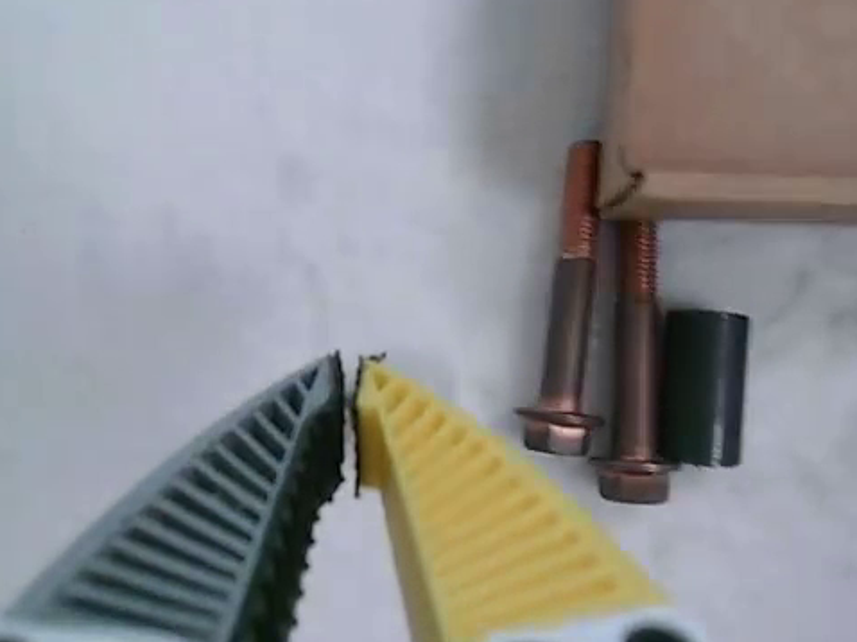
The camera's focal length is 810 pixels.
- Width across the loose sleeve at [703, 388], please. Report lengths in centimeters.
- 1.8 centimeters.
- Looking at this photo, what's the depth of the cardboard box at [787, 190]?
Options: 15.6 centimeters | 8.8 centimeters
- 15.6 centimeters
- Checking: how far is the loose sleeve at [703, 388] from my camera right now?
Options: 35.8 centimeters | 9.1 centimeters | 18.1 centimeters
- 18.1 centimeters
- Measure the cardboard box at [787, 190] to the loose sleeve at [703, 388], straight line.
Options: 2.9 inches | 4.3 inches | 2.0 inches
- 2.0 inches
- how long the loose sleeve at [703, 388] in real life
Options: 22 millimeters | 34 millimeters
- 34 millimeters
